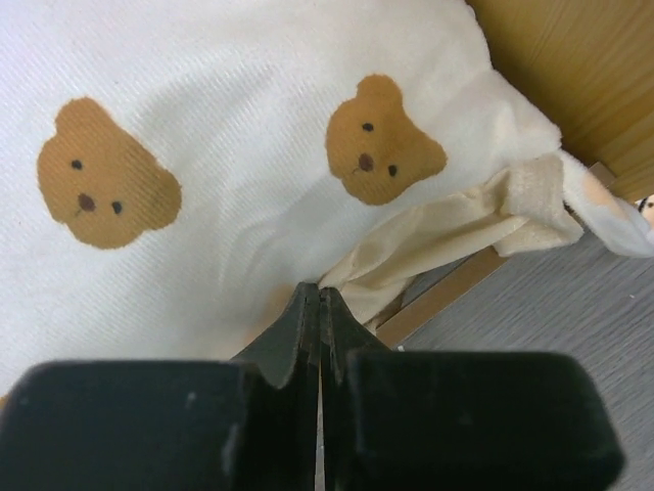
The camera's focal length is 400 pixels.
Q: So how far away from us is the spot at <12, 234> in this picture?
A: 10.8 cm.
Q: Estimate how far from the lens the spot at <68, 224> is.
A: 11.0 cm.
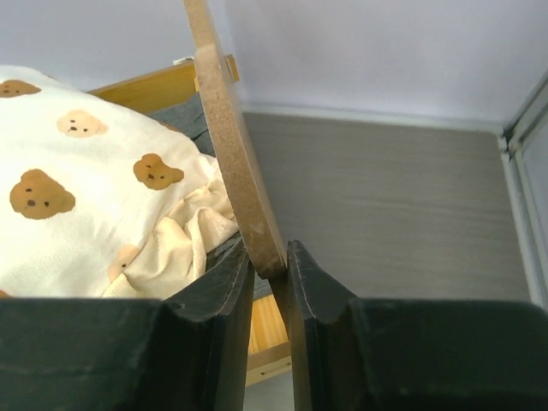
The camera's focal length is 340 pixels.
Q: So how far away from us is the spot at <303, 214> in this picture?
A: 42.5 cm.
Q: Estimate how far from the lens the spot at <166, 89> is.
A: 34.1 cm.
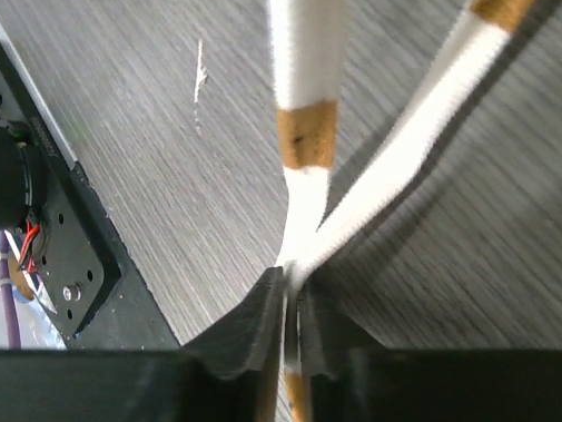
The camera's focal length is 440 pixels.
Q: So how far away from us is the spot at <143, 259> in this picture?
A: 21.9 cm.
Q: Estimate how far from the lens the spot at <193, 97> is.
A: 18.1 cm.
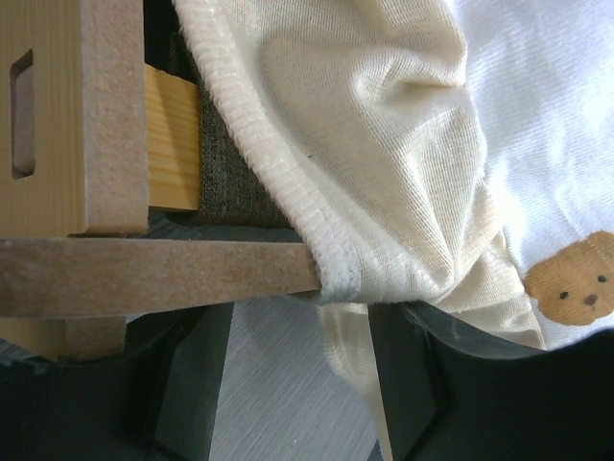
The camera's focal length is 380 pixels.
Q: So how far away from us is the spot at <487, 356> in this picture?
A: 6.1 cm.
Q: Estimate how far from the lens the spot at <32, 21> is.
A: 6.5 cm.
